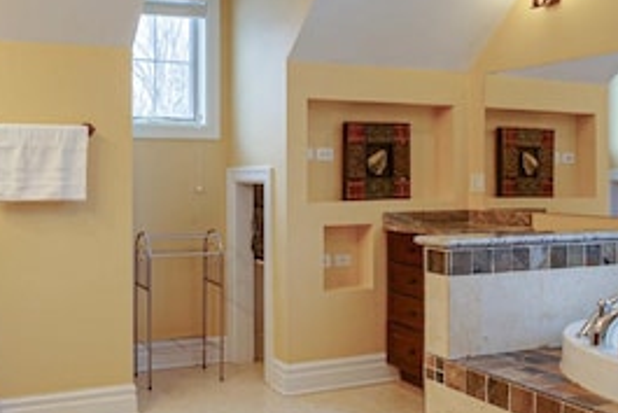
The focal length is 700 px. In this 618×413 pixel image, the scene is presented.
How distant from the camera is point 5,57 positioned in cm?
297

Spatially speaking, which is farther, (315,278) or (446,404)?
(315,278)

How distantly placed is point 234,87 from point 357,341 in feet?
5.41

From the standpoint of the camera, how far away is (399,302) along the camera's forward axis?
3946 millimetres

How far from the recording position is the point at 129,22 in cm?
313

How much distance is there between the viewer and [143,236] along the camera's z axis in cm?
394

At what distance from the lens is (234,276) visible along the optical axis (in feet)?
13.9

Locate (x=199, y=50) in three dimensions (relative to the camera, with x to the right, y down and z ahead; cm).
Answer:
(-69, -97, 420)

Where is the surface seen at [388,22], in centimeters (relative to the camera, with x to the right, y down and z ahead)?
(40, -99, 378)

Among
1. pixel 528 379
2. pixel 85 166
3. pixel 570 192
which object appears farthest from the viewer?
pixel 570 192

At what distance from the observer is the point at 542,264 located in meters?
2.94

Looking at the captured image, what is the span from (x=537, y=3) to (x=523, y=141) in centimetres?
72

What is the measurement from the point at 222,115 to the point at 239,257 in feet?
2.88

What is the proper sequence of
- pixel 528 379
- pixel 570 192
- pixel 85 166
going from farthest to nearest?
pixel 570 192 → pixel 85 166 → pixel 528 379

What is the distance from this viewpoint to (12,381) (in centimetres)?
308

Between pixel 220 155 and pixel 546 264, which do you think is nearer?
pixel 546 264

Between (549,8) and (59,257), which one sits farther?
(549,8)

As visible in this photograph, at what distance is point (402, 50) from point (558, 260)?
1.53 metres

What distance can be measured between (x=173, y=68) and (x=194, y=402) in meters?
1.94

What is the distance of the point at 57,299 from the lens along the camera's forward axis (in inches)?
125

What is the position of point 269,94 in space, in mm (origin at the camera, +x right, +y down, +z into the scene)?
(-237, -628, 3861)

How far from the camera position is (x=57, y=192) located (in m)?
3.03

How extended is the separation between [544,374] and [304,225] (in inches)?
61.4
